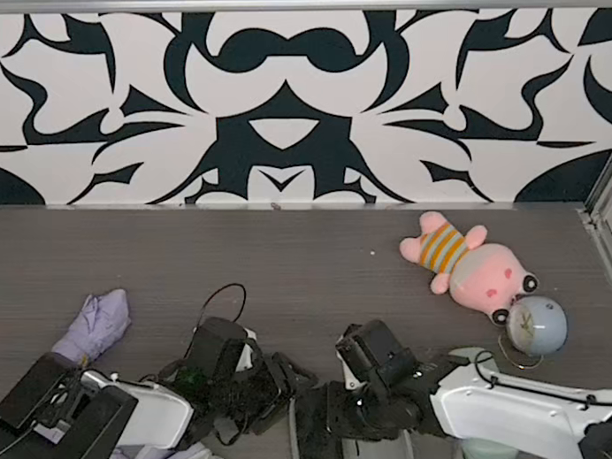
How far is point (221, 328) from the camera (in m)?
0.806
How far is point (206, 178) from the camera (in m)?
1.222
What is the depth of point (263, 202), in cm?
127.4
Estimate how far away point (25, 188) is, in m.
1.253
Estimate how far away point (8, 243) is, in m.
1.202
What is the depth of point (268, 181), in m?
1.240
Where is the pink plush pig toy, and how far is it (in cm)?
(488, 279), 104.8 cm
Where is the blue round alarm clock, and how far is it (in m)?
(536, 326), 0.974 m
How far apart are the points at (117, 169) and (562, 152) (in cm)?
78.6
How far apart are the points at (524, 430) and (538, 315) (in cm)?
45.0
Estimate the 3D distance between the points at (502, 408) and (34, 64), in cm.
84.8
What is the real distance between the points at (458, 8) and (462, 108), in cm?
18.4
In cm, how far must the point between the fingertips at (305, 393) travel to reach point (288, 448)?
8.3
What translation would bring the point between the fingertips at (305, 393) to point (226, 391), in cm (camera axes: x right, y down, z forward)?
-10.7, -2.3, -12.1
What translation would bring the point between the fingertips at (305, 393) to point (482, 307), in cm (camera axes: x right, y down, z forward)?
28.7, -11.8, 10.1
